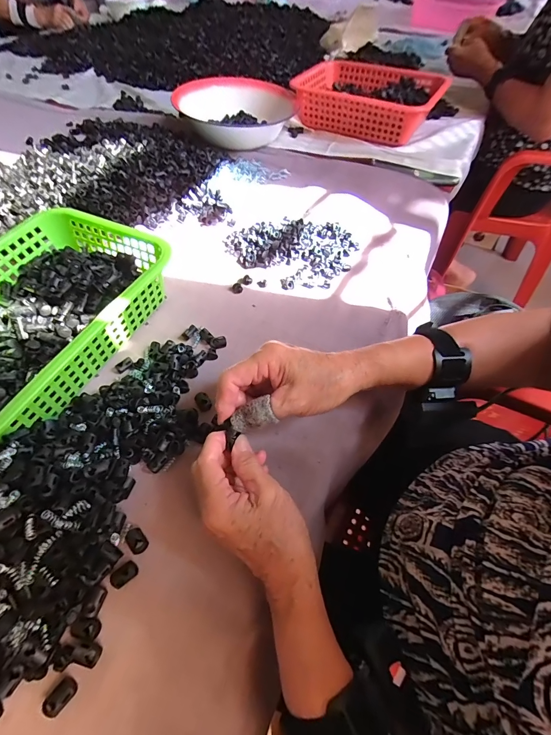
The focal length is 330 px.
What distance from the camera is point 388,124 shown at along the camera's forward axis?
2.401 ft

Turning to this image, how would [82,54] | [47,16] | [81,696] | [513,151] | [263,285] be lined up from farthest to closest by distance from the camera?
[47,16] > [82,54] > [513,151] > [263,285] > [81,696]

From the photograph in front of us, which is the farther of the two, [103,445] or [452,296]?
[452,296]

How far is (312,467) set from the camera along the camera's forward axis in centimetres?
32.8

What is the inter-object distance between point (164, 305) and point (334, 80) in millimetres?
852

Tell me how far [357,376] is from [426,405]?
0.285 ft

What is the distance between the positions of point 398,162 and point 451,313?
33.9cm

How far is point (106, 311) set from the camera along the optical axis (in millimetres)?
351

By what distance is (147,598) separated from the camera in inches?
10.63

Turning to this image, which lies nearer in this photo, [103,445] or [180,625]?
[180,625]

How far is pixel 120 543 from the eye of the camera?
0.290m

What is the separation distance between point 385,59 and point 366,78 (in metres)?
0.407

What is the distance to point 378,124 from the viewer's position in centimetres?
74.0

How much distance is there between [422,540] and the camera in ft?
0.994

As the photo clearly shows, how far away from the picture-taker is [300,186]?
2.093ft

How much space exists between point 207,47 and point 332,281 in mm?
1011

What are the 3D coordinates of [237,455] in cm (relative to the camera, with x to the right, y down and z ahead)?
(-3.2, 7.4, 27.9)

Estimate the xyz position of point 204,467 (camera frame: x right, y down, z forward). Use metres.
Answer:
(-0.057, 0.080, 0.265)

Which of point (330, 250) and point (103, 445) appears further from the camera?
point (330, 250)

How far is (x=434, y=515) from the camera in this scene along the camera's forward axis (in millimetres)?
311

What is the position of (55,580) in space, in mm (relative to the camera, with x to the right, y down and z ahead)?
(-170, 165, 258)

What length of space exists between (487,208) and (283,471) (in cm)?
106.8

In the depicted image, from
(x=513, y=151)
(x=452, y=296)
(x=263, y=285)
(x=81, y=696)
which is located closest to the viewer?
(x=81, y=696)
